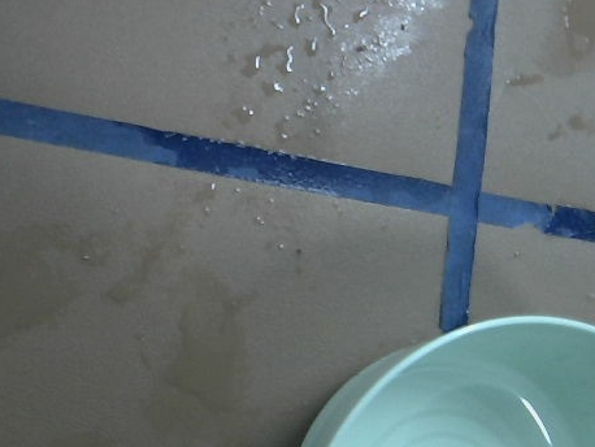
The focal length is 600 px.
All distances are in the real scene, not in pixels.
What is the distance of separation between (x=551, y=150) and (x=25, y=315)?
170mm

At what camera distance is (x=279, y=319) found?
0.176 m

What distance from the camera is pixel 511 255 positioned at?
19.7 cm

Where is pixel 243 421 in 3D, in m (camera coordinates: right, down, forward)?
(-0.015, 0.056, 0.170)

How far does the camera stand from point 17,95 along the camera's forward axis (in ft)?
0.535

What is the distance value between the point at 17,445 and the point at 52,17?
11.8 centimetres

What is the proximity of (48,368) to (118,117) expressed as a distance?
0.236 ft

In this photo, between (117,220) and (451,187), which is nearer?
(117,220)

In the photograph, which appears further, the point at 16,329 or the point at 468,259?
the point at 468,259

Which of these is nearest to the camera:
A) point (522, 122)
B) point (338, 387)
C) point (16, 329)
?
point (16, 329)

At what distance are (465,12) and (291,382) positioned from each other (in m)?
0.131

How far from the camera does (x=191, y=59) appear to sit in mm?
177

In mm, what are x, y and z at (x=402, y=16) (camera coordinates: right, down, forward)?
(33, -66, 196)

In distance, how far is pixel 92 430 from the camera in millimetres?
159

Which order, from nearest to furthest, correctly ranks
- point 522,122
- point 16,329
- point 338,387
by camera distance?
point 16,329
point 338,387
point 522,122

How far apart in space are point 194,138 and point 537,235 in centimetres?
11.4

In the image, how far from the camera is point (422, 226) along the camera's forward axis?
0.190 metres

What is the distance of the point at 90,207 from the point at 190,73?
0.049 metres

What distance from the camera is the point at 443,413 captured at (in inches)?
7.09

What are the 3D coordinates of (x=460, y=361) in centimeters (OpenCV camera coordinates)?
(4.7, 4.0, 17.7)

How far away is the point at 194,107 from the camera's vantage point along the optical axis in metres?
0.175

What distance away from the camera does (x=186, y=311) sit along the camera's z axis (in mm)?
169

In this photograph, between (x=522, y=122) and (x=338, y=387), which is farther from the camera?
(x=522, y=122)
